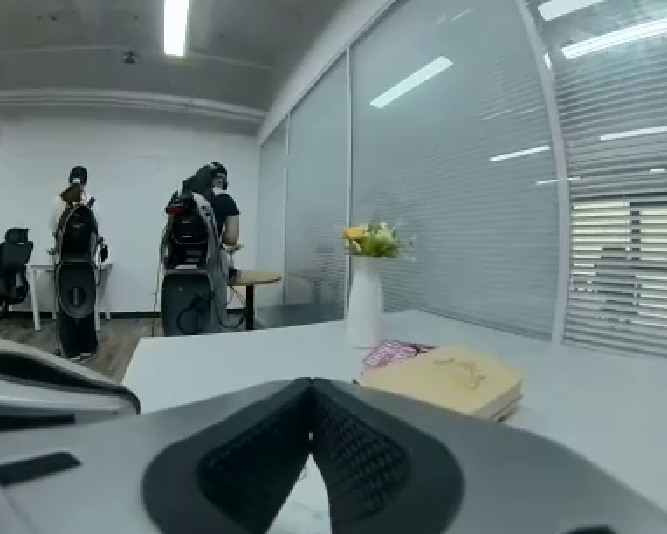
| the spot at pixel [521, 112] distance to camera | 2.3 ft. |
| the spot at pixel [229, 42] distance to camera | 8.5 ft. |
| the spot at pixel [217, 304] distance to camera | 4.7 ft. |
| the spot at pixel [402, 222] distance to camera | 3.9 ft. |
